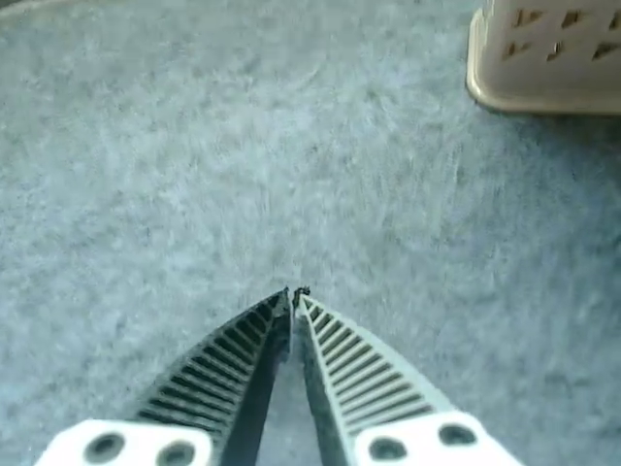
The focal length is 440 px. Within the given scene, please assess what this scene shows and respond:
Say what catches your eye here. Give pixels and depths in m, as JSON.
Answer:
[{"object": "mat", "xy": [195, 146], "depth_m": 0.216}]

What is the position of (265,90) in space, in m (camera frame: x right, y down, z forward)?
(-0.023, -0.073, 0.224)

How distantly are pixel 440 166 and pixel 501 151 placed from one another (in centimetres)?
2.5

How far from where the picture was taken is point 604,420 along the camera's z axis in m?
0.14

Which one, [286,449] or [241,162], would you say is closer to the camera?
[286,449]

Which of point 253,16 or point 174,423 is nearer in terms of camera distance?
point 174,423

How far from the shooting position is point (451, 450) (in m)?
0.07

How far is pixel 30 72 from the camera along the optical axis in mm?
268

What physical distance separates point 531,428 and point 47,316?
7.58 inches

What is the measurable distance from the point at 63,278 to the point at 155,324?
54mm

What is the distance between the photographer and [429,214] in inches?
6.96

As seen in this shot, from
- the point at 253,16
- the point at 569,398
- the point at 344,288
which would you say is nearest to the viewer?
the point at 569,398

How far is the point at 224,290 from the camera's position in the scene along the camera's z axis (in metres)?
0.18

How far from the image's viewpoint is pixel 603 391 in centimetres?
13.9

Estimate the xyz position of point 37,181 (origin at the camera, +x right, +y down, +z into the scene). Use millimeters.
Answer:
(-141, -28, 226)

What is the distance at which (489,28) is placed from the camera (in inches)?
6.89

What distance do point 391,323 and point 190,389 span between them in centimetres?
8.9

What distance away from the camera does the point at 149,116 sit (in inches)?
9.11
